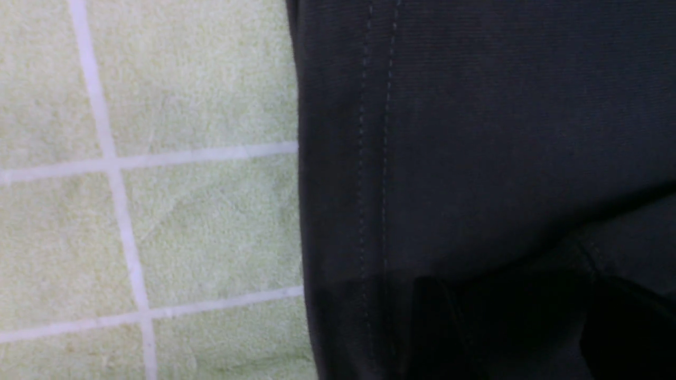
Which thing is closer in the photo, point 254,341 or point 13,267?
point 13,267

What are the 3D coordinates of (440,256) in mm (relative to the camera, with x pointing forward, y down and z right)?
(126, 16, 27)

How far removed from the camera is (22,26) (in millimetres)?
92

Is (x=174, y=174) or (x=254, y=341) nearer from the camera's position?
(x=174, y=174)

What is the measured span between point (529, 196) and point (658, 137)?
3.9cm

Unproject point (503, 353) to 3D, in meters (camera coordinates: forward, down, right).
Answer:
(0.130, 0.043, 0.044)

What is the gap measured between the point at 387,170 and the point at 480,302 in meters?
0.046

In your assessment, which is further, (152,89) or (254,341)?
(254,341)

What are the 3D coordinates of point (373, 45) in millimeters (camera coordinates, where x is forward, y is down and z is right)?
(105, -33, 7)

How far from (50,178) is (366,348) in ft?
0.281

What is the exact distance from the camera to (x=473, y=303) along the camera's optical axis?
0.129 metres

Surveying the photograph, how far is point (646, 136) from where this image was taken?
5.02 inches

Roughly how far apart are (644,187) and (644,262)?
0.81 inches

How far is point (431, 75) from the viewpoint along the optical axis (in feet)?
0.363

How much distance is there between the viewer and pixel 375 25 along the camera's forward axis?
0.103 metres

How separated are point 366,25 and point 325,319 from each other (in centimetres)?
7.2

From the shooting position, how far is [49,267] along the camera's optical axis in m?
0.110

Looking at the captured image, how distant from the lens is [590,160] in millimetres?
126

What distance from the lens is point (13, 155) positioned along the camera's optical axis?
100 millimetres

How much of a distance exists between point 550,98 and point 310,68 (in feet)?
0.198

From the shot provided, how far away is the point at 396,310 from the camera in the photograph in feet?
0.422
